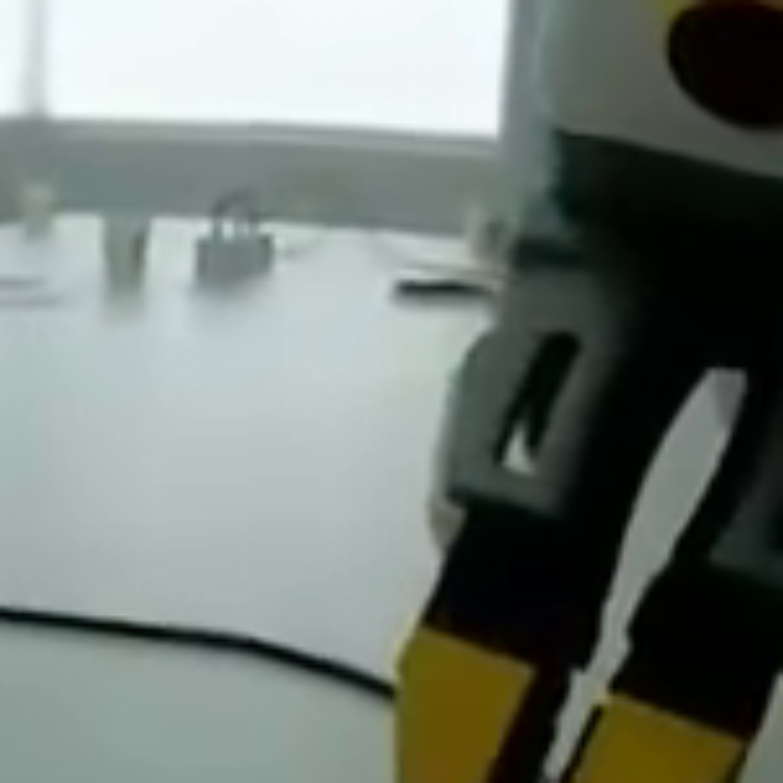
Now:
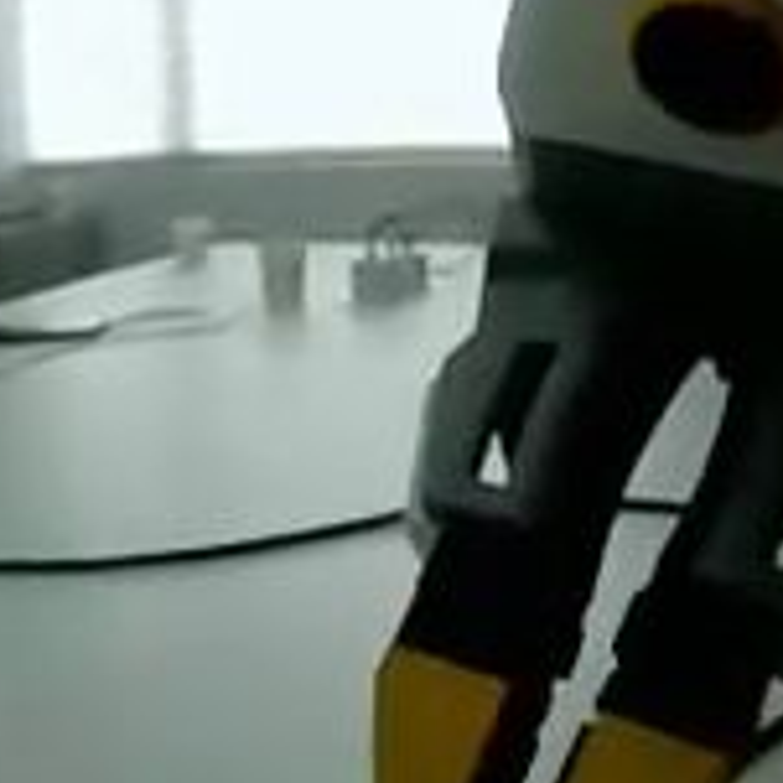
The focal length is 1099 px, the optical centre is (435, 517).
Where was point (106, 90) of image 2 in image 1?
out of view
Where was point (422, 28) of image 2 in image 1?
[291, 6]
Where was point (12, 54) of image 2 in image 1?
out of view
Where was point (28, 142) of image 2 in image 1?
out of view
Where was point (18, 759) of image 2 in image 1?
out of view
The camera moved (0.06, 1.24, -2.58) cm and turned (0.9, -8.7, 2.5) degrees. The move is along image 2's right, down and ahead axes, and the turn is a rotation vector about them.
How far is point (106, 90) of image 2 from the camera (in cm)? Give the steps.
Match in image 1: out of view, so can't triangulate
Depth ≈ 277.3 cm
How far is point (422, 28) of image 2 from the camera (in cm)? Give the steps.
Match in image 1: (291, 6)
Lens distortion: too large to triangulate
Depth ≈ 245.8 cm
